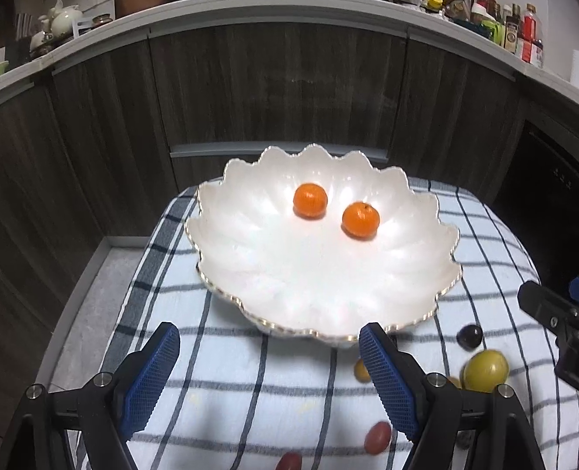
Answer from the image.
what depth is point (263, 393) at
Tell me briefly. 191 millimeters, roughly.
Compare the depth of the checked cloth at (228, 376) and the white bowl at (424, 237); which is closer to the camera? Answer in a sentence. Pretty sure it's the checked cloth.
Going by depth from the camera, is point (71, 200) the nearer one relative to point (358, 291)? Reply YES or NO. NO
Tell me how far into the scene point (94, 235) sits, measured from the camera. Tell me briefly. 813 millimeters or so.
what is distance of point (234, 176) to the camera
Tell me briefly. Around 325 millimeters.
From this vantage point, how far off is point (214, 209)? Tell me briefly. Maybe 290 millimeters.
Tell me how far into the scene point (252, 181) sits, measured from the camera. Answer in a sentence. It's roughly 341 millimeters from the lens.
